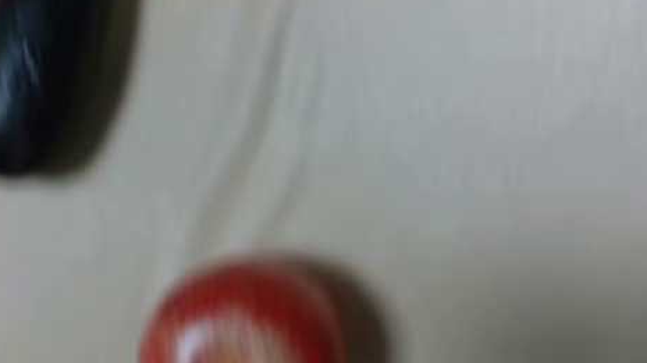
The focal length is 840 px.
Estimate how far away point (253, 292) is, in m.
0.281
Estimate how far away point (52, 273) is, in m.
0.357
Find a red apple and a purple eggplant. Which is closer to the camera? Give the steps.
Red apple: pixel (240, 358), depth: about 27.4 cm
Purple eggplant: pixel (39, 52), depth: about 31.1 cm
Comparison: 27.4 < 31.1
Closer: red apple
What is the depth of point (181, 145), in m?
0.345
